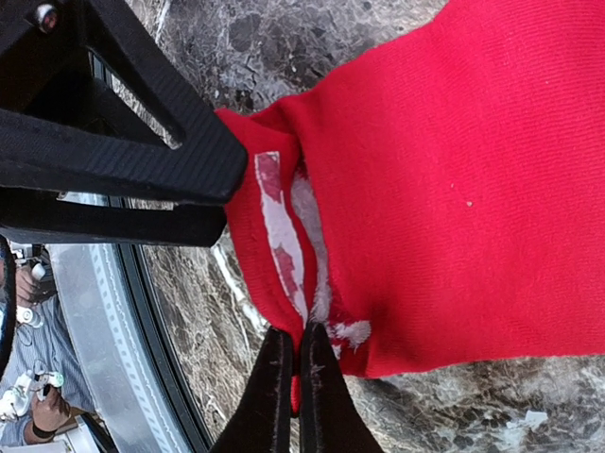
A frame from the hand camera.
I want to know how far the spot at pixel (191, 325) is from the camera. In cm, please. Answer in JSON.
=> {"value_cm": 15.5}
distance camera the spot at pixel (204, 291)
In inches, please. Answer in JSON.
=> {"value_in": 5.6}
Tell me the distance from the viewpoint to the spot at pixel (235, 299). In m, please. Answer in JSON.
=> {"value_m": 0.126}
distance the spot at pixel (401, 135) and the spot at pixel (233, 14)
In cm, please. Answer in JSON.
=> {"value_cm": 8.7}
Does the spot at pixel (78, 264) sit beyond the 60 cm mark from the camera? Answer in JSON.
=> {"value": false}
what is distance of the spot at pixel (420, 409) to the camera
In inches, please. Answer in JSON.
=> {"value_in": 3.1}
